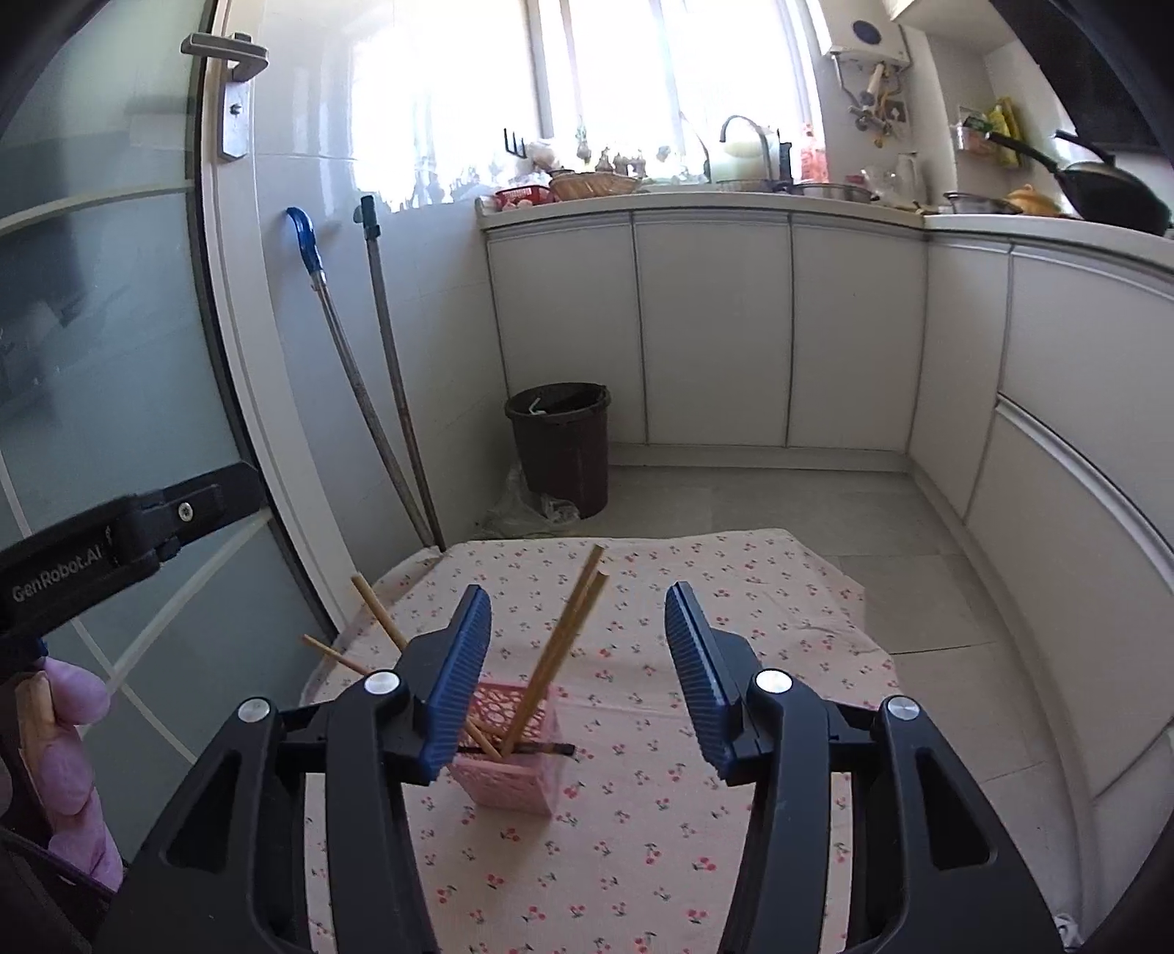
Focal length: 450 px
Question: Measure the width of the brown bin from the image. I need it in cm.
Answer: Approximately 22.3 cm.

Question: Measure the straight-line distance from the brown bin at (562,446) to the basket at (505,785). I need it in cm.
Answer: Approximately 81.3 cm.

Question: Tell me the distance from the camera to the brown bin. I need it in cm.
Answer: Approximately 102.2 cm.

